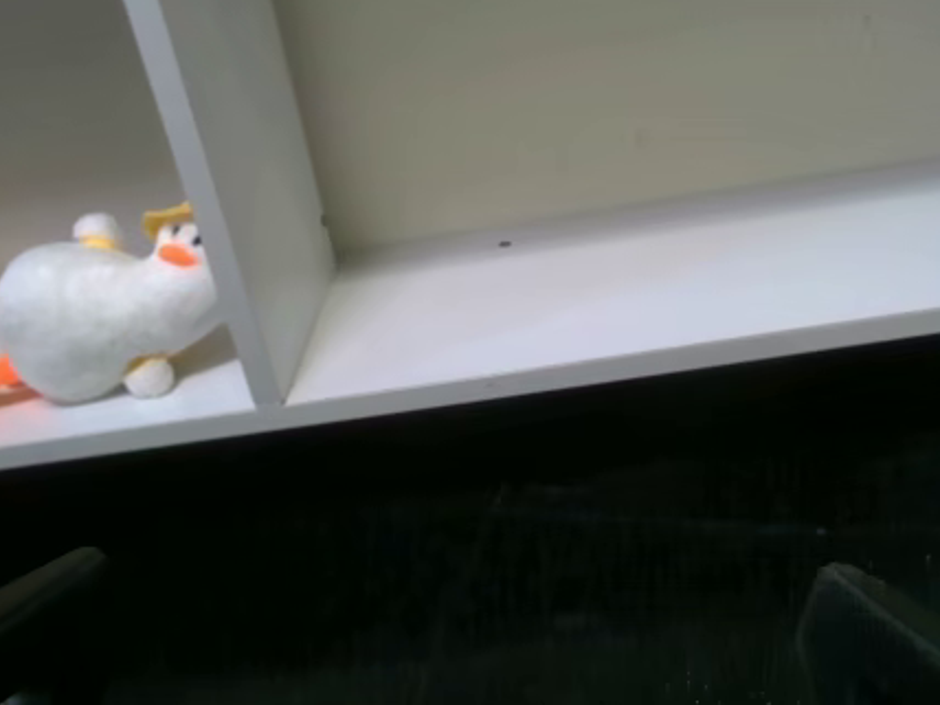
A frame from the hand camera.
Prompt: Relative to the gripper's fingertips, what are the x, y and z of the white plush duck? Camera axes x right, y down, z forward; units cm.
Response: (-16.3, -4.7, 22.5)

